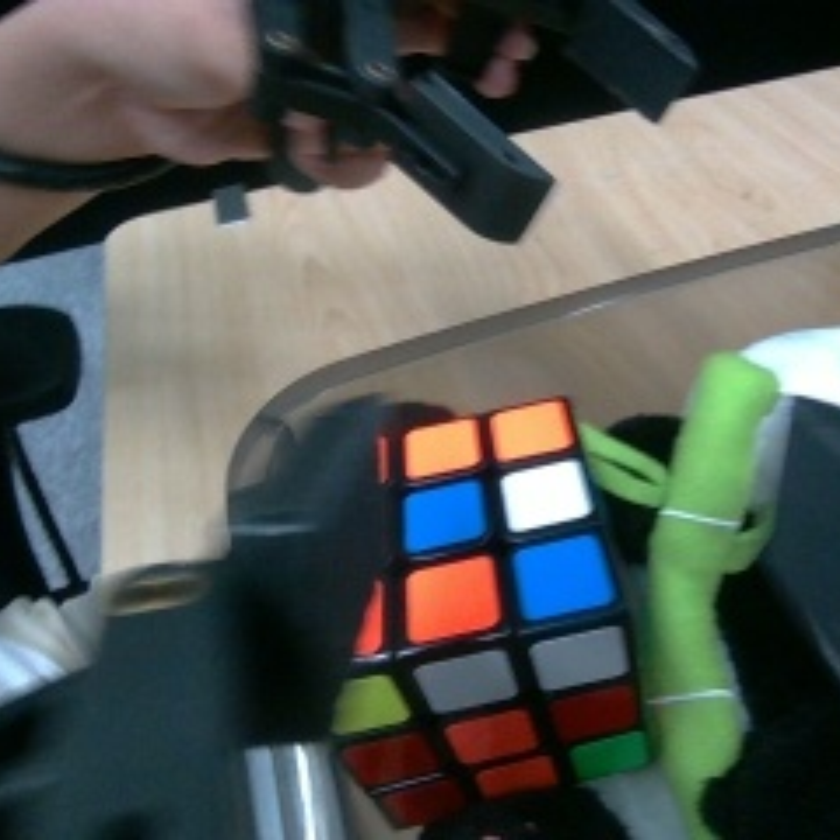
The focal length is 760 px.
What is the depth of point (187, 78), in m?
0.242
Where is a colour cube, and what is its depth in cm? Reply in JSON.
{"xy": [488, 705], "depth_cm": 14.3}
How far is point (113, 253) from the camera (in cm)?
47.6
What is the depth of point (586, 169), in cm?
52.4
